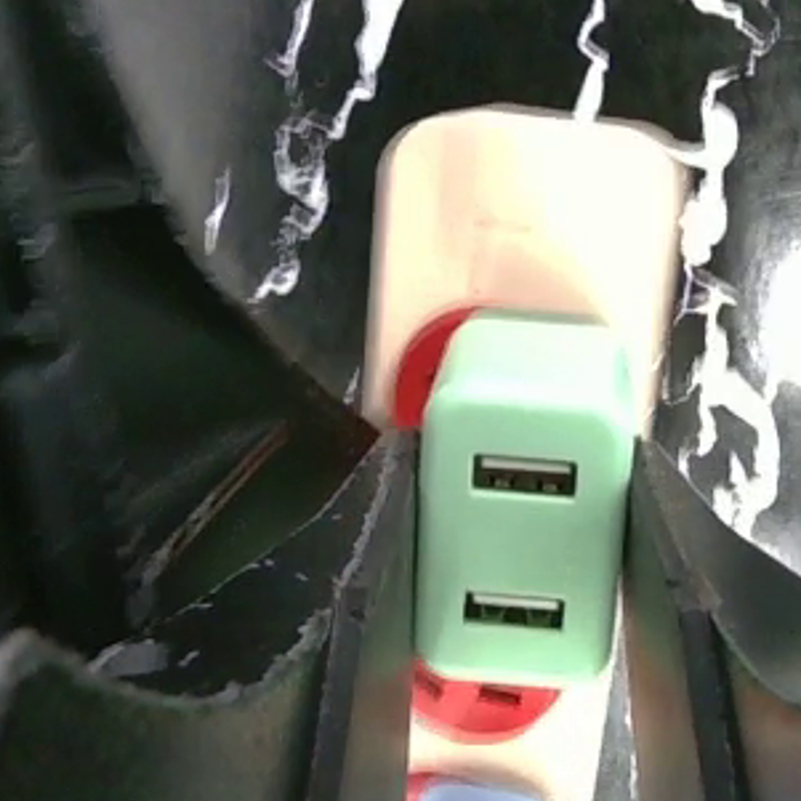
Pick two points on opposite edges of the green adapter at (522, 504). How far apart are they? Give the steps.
Real size ≈ 5.0 cm
Edge pixels: (507, 683), (538, 315)
Size in the image = √((538 − 507)² + (683 − 315)²) = 369 px
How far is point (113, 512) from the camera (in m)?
0.101
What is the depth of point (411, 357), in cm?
16.9
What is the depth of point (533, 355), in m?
0.137
